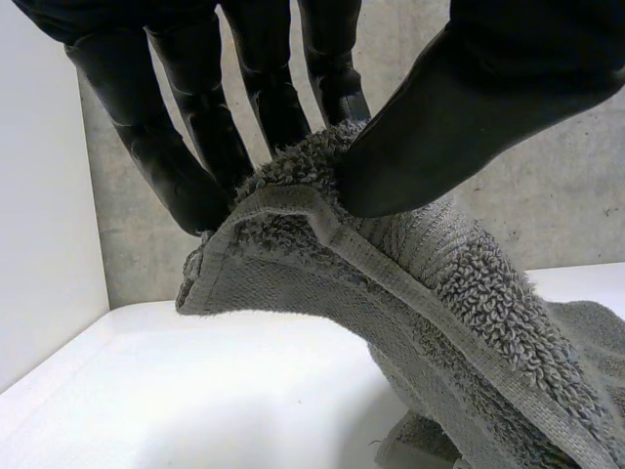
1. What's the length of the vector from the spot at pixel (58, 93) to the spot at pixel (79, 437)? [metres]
0.505
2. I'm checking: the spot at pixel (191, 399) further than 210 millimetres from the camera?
Yes
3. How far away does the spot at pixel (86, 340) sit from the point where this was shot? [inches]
21.2
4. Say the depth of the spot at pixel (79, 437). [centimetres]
32.2
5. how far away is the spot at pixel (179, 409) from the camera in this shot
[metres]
0.350
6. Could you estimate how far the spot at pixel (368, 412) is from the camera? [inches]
12.8
